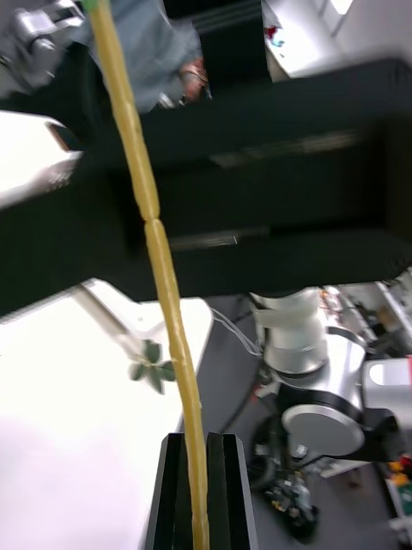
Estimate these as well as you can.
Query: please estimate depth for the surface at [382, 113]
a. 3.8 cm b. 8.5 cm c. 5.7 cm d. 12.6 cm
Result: b.
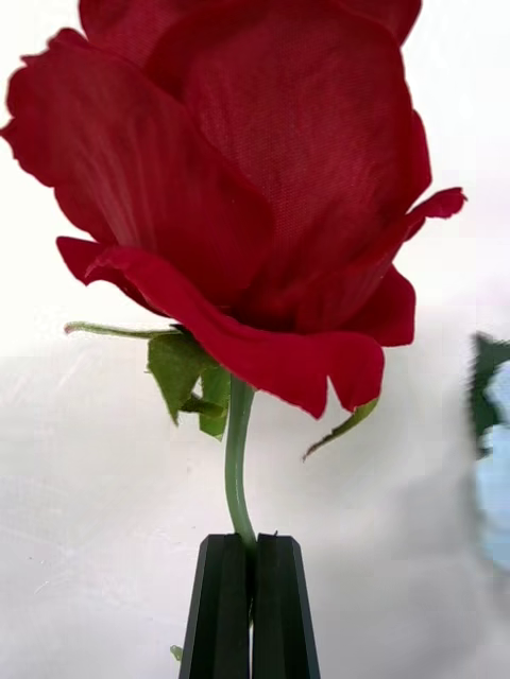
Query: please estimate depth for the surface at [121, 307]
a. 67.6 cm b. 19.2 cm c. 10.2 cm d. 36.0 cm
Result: b.
